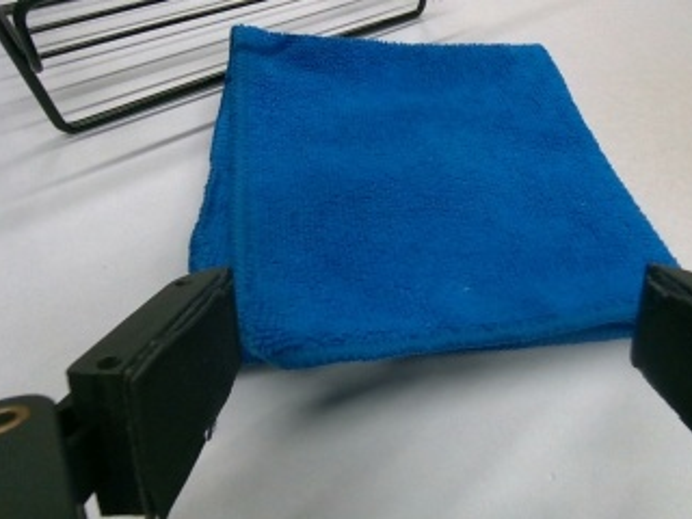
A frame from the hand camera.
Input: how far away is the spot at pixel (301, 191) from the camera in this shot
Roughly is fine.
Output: 17 centimetres
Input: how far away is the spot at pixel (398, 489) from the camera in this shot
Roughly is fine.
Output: 12 centimetres
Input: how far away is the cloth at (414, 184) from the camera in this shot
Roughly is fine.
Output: 17 centimetres
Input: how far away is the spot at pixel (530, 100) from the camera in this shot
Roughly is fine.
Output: 20 centimetres
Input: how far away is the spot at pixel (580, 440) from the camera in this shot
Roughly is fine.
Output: 13 centimetres
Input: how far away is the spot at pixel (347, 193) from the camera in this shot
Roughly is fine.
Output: 17 centimetres
